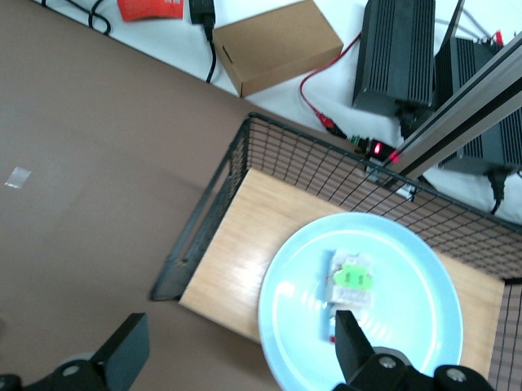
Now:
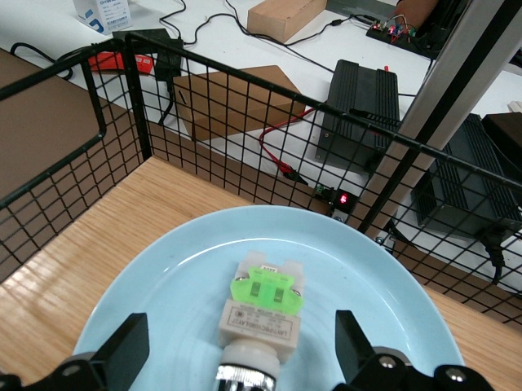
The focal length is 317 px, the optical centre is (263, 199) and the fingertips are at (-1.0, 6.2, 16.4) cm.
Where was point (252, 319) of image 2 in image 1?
[348, 295]
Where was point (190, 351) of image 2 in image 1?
[313, 304]
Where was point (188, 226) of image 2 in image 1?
[297, 234]
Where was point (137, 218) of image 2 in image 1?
[256, 223]
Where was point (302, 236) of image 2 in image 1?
[364, 227]
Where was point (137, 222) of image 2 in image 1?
[256, 226]
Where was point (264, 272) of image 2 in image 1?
[351, 265]
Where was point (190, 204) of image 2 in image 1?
[287, 208]
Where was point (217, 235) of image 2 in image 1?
[312, 232]
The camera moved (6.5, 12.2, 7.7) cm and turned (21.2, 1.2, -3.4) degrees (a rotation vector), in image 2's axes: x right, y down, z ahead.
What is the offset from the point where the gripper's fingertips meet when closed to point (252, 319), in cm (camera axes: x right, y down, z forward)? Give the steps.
In image 1: (348, 295)
Lens distortion: small
Without the rotation = (348, 295) rotated by (-21.2, -1.2, 3.4) degrees = (347, 452)
Disparity in y = 452 - 319 = 133 px
Pixels from centre = 452 - 199 = 253 px
Depth = (focal length * move down - pixels from centre * move ahead) / disparity = (317 * 12.2 - 253 * 7.7) / 133 = (3867.4 - 1948.1) / 133 = 1919.3 / 133 = 14.4 cm
Right of the camera = (x - centre x) * depth / focal length = (252 - 263) * 14.4 / 317 = -0.5 cm
Down from the camera = (y - centre y) * depth / focal length = (319 - 199) * 14.4 / 317 = 5.5 cm
From the fingertips = (right, down, depth) - fingertips = (-0.5, 5.5, 14.4) - (-1.0, 6.2, 16.4) = (0.5, -0.7, -2.0) cm
Would closing now pinch that exact spot? yes
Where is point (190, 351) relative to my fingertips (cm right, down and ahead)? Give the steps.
In image 1: (313, 304)
Lens distortion: small
Without the rotation = (313, 304) rotated by (-21.2, -1.2, 3.4) degrees = (305, 463)
Disparity in x = 305 - 190 = 115 px
Pixels from centre = 305 - 263 = 42 px
Depth = (focal length * move right - pixels from centre * move ahead) / disparity = (317 * 6.5 - 42 * 7.7) / 115 = (2060.5 - 323.4) / 115 = 1737.1 / 115 = 15.1 cm
Right of the camera = (x - centre x) * depth / focal length = (190 - 263) * 15.1 / 317 = -3.5 cm
Down from the camera = (y - centre y) * depth / focal length = (351 - 199) * 15.1 / 317 = 7.2 cm
From the fingertips = (right, down, depth) - fingertips = (-3.5, 7.2, 15.1) - (-1.0, 6.2, 16.4) = (-2.5, 1.0, -1.3) cm
Would closing now pinch that exact spot? maybe
